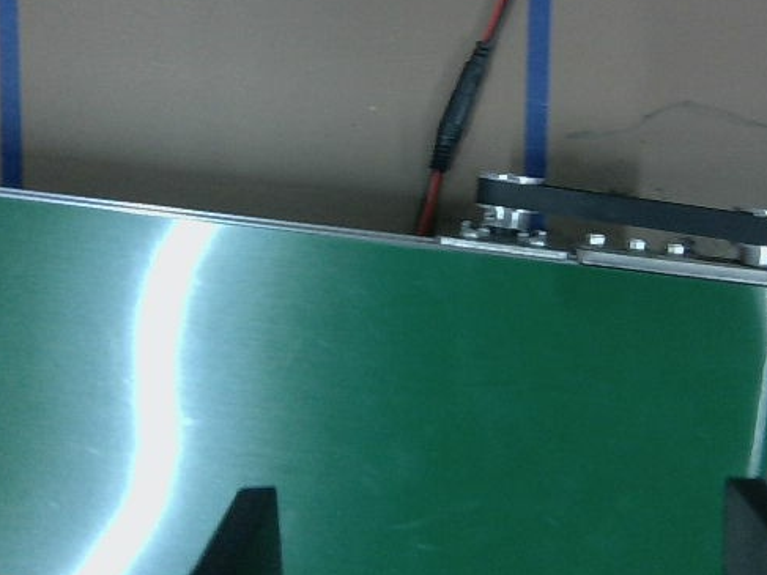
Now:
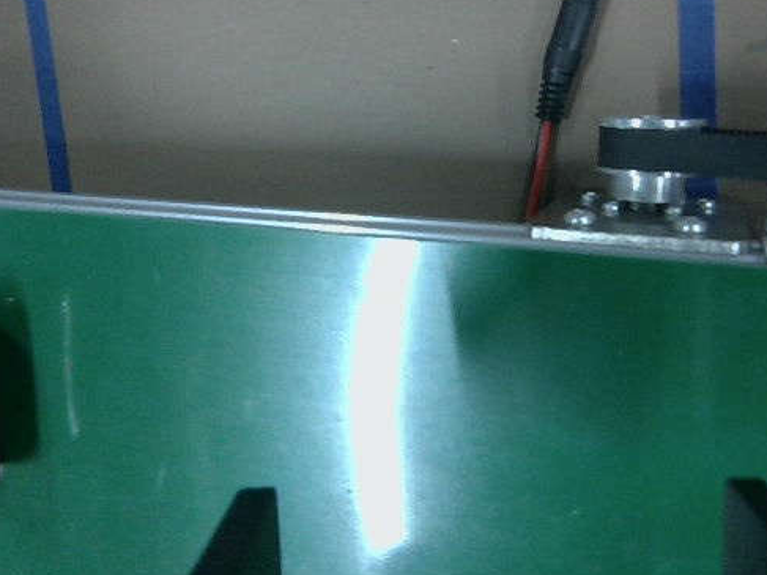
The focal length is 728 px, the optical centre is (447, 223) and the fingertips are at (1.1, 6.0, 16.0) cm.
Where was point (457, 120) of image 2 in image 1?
[371, 164]
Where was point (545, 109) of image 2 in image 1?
[437, 163]
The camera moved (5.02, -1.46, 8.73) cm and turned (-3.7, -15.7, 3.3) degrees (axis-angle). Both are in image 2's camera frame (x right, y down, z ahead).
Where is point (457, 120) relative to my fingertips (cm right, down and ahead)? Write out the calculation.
In image 1: (371, 164)
Lens distortion: small
Corrected for the turn = (371, 164) rotated by (3.7, 15.7, -3.3) degrees = (567, 114)
Shift in x = 567 − 457 = 110 px
Pixels from centre = 567 − 447 = 120 px
Depth = (focal length × move right − pixels from centre × move ahead) / shift = (728 × 5.02 − 120 × 8.73) / 110 = (3654.56 − 1047.6) / 110 = 2606.96 / 110 = 23.7 cm
Right of the camera = (x − centre x) × depth / focal length = (457 − 447) × 23.7 / 728 = 0.3 cm
Down from the camera = (y − centre y) × depth / focal length = (120 − 223) × 23.7 / 728 = -3.4 cm
Offset = (right, down, depth) − fingertips = (0.3, -3.4, 23.7) − (1.1, 6.0, 16.0) = (-0.8, -9.4, 7.7) cm
Would the fingertips close on that exact spot? no
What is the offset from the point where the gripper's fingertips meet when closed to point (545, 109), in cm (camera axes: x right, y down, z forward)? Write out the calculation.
In image 1: (437, 163)
Lens distortion: small
Corrected for the turn = (437, 163) rotated by (3.7, 15.7, -3.3) degrees = (636, 107)
Shift in x = 636 − 545 = 91 px
Pixels from centre = 636 − 447 = 189 px
Depth = (focal length × move right − pixels from centre × move ahead) / shift = (728 × 5.02 − 189 × 8.73) / 91 = (3654.56 − 1649.97) / 91 = 2004.59 / 91 = 22.0 cm
Right of the camera = (x − centre x) × depth / focal length = (545 − 447) × 22.0 / 728 = 3.0 cm
Down from the camera = (y − centre y) × depth / focal length = (109 − 223) × 22.0 / 728 = -3.4 cm
Offset = (right, down, depth) − fingertips = (3.0, -3.4, 22.0) − (1.1, 6.0, 16.0) = (1.9, -9.4, 6.0) cm
Would the fingertips close on that exact spot? no
